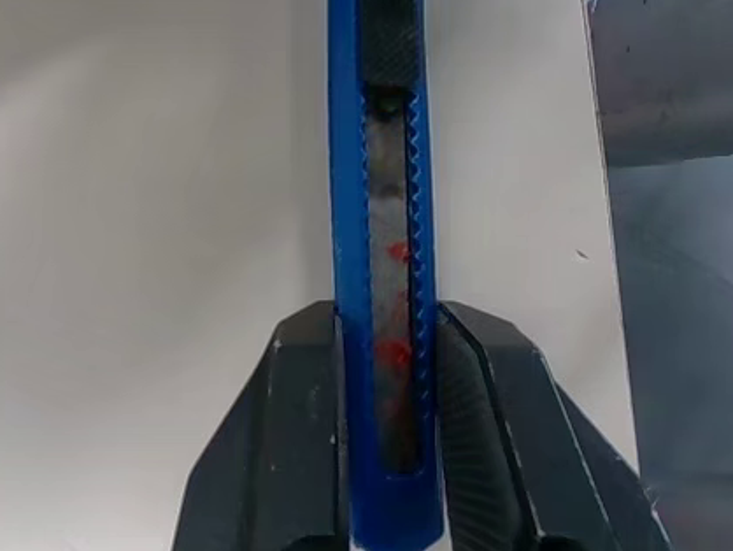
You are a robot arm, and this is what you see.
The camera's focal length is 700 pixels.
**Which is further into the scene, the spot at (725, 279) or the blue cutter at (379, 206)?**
spot at (725, 279)

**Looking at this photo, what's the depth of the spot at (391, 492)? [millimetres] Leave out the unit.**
91

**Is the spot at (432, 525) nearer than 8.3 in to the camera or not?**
yes

